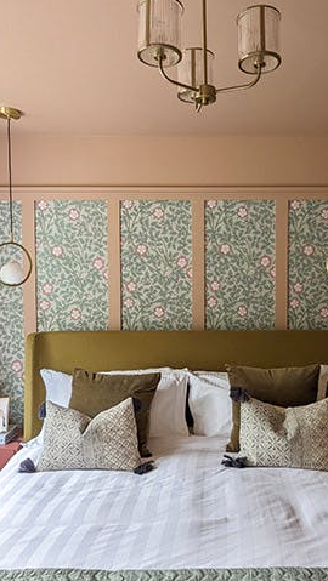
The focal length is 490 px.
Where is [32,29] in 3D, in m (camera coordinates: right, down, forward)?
(-0.48, -0.96, 1.88)

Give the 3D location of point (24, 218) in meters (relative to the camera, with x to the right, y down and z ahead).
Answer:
(-0.86, -0.44, 3.13)

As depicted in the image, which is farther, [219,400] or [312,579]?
[219,400]

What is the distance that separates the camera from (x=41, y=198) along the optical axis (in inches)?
123

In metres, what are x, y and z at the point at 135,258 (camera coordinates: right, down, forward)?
(-0.17, -0.20, 3.11)

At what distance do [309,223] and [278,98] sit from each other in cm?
87

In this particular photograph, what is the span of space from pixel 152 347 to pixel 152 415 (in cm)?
48

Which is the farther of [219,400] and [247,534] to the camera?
[219,400]

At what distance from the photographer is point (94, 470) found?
2.24 m

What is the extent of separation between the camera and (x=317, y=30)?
180 cm

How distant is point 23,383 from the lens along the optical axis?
10.3 ft

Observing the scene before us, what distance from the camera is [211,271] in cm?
308

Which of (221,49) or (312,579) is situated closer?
(312,579)

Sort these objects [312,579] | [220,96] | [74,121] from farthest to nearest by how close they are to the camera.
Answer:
[74,121] → [220,96] → [312,579]

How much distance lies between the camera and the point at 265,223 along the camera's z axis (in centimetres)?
305

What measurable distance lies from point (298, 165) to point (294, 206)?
0.26 meters

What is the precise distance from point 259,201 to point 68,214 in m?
1.19

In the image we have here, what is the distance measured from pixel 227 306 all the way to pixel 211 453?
3.29 feet

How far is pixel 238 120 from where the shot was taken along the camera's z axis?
2.79 m

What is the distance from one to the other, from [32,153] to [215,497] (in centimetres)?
231

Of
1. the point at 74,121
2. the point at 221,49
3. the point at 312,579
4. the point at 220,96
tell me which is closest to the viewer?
the point at 312,579

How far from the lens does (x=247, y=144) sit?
3.06 meters

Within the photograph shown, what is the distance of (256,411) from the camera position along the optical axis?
2272mm
